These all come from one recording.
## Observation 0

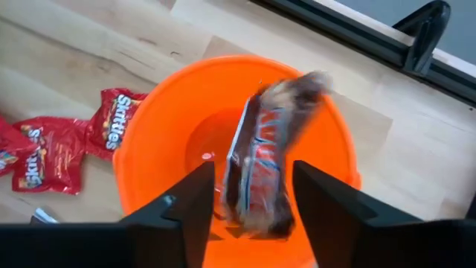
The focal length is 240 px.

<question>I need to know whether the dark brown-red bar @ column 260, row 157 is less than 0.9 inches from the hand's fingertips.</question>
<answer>yes</answer>
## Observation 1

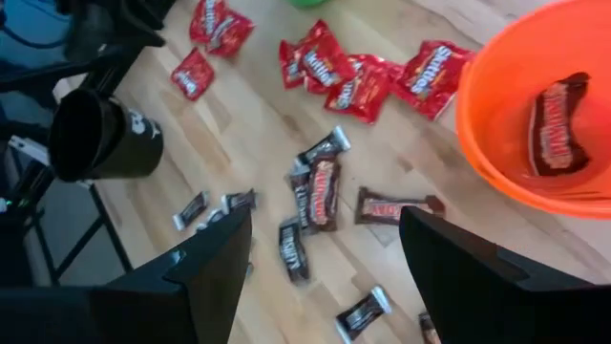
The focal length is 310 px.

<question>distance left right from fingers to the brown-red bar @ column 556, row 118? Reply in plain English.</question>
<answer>About 8.3 inches to the right.</answer>
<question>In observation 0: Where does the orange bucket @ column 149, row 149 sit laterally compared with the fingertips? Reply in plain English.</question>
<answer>I'd say 2.8 inches to the left.</answer>
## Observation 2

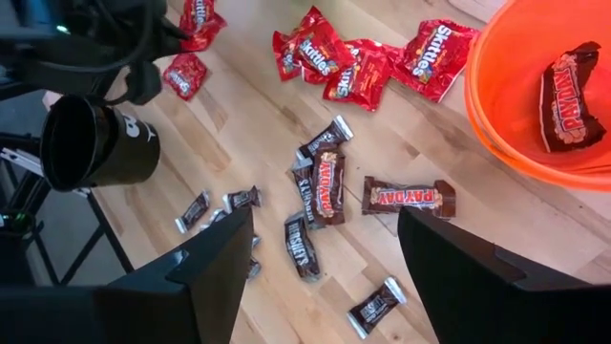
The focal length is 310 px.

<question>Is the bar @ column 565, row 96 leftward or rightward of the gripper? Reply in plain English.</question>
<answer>Pretty sure it's right.</answer>
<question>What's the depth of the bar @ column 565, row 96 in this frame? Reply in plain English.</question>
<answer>Looks like 10.3 inches.</answer>
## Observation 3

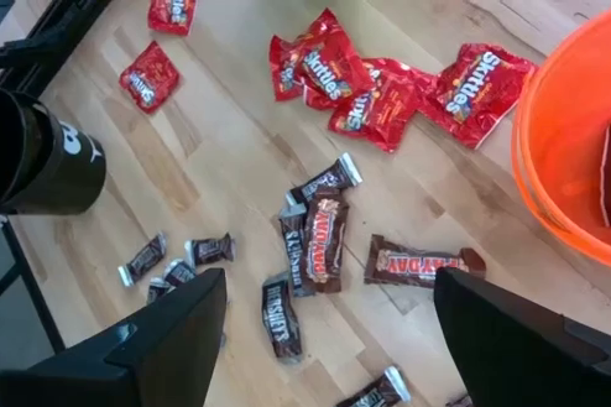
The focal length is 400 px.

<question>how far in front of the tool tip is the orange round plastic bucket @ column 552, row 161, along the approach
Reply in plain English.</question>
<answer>The orange round plastic bucket @ column 552, row 161: 8.2 inches.</answer>
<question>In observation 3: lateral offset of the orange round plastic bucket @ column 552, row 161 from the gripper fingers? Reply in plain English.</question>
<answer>Maybe 7.1 inches to the right.</answer>
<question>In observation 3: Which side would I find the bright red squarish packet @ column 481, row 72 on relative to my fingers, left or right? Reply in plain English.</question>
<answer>right</answer>
